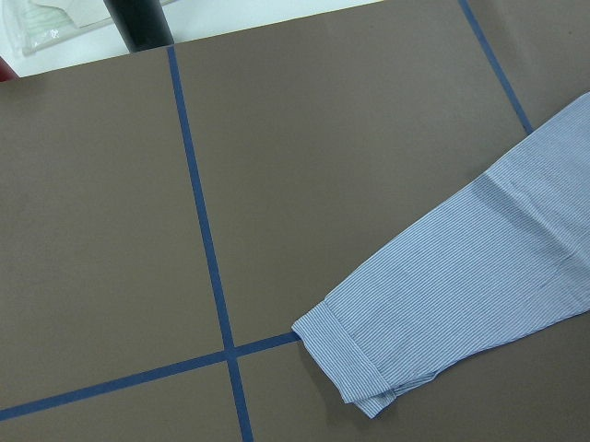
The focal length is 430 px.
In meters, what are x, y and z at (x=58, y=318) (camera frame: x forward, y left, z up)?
(0.444, 0.246, -0.098)

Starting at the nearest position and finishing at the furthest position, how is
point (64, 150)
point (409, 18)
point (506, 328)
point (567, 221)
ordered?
point (506, 328)
point (567, 221)
point (64, 150)
point (409, 18)

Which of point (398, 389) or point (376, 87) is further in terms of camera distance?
point (376, 87)

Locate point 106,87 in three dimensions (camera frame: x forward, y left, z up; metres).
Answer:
(0.542, 0.239, 0.173)

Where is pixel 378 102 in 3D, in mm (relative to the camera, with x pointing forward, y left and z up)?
(531, -103, 150)

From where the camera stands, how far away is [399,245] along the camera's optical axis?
0.47 meters

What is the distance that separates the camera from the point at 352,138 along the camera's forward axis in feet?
1.69

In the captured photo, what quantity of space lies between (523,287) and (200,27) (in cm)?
58.8

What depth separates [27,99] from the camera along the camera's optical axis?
53.6 cm

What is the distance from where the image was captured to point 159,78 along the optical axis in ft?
1.79

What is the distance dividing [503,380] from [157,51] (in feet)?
1.83

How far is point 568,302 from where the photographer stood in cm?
44.5

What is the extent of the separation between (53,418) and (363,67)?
1.712ft

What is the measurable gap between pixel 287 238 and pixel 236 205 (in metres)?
0.07

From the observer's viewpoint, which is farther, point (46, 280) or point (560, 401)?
point (46, 280)

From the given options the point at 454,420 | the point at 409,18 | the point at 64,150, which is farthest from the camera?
the point at 409,18

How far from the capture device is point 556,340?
433mm

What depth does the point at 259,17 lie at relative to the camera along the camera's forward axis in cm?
68.0

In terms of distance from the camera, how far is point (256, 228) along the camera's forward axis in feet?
1.56

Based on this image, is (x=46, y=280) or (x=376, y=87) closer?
(x=46, y=280)

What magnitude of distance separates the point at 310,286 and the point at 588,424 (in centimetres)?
29.6

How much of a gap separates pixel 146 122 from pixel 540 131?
1.566ft

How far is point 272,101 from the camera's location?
1.747ft
